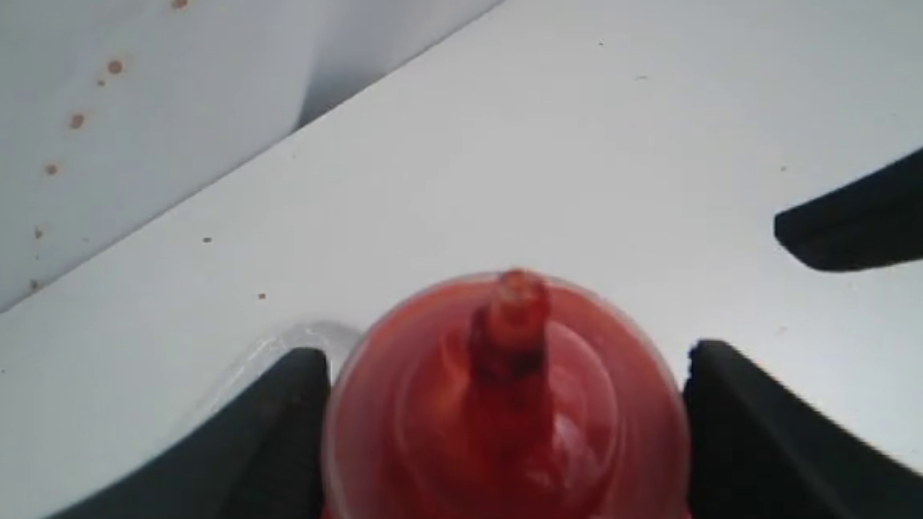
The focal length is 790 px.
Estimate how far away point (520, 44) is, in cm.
54.5
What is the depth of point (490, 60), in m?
0.532
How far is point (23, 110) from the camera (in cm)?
33.5
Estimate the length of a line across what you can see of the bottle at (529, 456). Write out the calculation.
Actual size ≈ 4.8 cm
Endpoints: (323, 456), (689, 456)
Size in the image = 689 - 323 = 366 px
